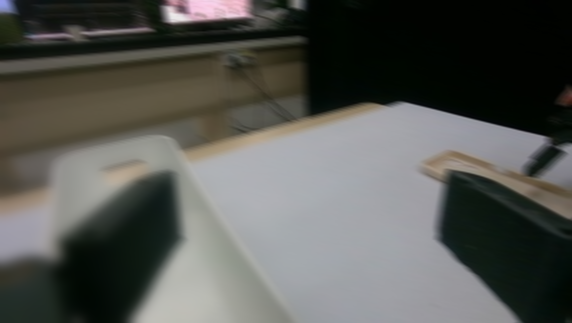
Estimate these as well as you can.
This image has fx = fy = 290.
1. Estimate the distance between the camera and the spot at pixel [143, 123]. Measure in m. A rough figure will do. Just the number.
1.6
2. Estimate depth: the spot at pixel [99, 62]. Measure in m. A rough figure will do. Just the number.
1.3
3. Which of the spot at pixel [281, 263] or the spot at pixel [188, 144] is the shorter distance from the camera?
spot at pixel [281, 263]
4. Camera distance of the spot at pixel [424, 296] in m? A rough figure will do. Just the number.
0.2
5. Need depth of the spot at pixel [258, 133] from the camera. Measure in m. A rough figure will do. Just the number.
0.6
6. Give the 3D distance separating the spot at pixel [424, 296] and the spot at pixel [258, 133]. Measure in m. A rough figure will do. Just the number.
0.4
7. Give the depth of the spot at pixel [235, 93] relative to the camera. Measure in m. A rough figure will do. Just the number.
1.8
